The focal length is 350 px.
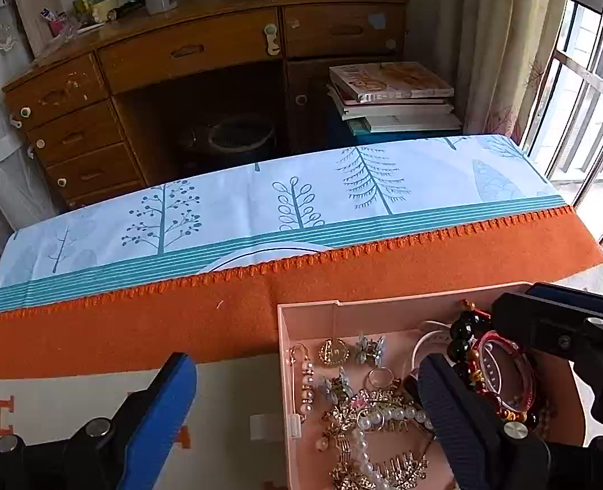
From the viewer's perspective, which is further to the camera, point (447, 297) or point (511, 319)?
point (447, 297)

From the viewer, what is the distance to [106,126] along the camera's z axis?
2.884ft

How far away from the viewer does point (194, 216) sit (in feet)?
1.048

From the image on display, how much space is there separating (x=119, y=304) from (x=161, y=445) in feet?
0.725

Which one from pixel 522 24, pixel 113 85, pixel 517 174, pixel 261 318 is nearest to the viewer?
pixel 261 318

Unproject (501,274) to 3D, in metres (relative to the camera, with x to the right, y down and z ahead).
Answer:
(0.167, 0.022, 0.256)

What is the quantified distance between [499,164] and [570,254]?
0.453 ft

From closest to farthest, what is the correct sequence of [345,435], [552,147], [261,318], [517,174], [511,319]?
[511,319], [345,435], [261,318], [517,174], [552,147]

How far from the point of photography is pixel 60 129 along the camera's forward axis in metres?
0.833

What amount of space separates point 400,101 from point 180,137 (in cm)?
83.8

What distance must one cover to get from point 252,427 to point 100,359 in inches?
5.66

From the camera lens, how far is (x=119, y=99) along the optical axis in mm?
853

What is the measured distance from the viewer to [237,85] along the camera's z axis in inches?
45.90

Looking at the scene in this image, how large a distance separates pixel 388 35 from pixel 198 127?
0.754 m

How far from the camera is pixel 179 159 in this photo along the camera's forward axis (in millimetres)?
1222

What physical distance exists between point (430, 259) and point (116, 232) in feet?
0.973

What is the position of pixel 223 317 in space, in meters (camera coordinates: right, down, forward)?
(-0.058, 0.053, 0.249)

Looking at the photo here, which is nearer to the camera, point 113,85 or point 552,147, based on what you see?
point 552,147

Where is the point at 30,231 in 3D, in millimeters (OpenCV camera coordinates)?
(-335, -24, 336)

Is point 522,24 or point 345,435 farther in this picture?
point 522,24

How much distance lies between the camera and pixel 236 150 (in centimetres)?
111.5

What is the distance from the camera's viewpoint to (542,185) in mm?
328

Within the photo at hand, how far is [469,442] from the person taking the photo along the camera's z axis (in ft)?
0.223
